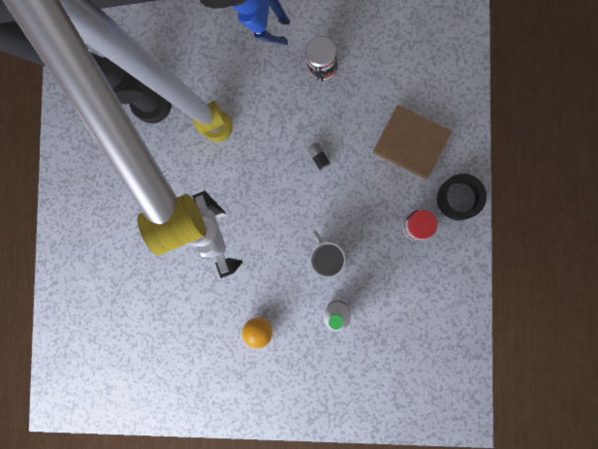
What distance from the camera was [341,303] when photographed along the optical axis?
115.3cm

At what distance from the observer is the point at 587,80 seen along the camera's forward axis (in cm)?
197.1

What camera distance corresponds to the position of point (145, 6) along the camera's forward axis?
53.72 inches

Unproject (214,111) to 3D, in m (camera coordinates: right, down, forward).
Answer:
(-0.195, -0.263, 1.198)

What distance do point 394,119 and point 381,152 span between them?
0.088 meters

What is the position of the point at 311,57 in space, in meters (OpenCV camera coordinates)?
(0.030, -0.388, 1.198)

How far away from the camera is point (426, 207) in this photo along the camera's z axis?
1.258 meters

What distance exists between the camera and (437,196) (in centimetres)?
124.7

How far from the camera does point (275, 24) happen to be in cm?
132.6

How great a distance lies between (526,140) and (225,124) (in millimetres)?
1280

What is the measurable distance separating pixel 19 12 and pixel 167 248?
291 mm

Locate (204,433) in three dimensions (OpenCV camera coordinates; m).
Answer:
(-0.235, 0.520, 1.280)

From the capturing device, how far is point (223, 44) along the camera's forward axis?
133.7cm

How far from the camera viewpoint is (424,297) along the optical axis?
1.246 meters

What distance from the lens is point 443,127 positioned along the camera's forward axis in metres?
1.239
